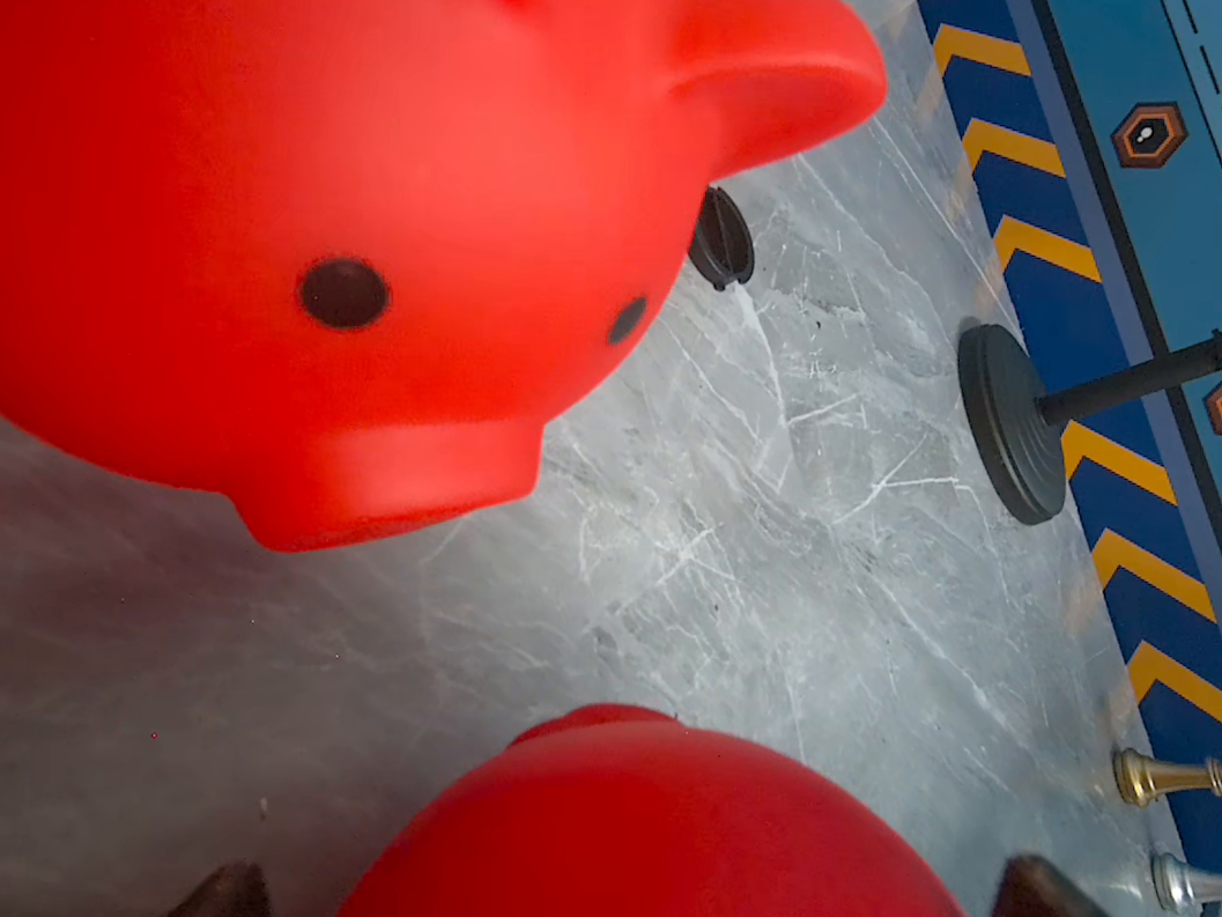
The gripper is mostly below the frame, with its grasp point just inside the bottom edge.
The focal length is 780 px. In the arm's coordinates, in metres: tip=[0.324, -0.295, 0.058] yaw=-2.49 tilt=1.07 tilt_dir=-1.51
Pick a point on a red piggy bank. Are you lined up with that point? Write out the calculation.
Red piggy bank: at (301, 84)
Going straight down, the gripper lands at: (635, 905)
Gap right in the picture ≈ -0.059 m
Gap up in the picture ≈ 0.065 m
Picture right, in the arm's axes = (cos(yaw), sin(yaw)) = (cos(-2.49), sin(-2.49)) = (-0.795, -0.606)
Picture up, in the arm's axes = (-sin(yaw), cos(yaw)) = (0.606, -0.795)
Move = gap right × picture right + gap up × picture up = -0.059 × (-0.795, -0.606) + 0.065 × (0.606, -0.795) = (0.086, -0.016) m
Goal = tip + move = (0.324, -0.295) + (0.086, -0.016) = (0.410, -0.311) m
Length of the move = √(0.086² + (-0.016)²) = 0.087 m
Lined up (within 0.02 m)? 0.087 ≥ 0.02, so no
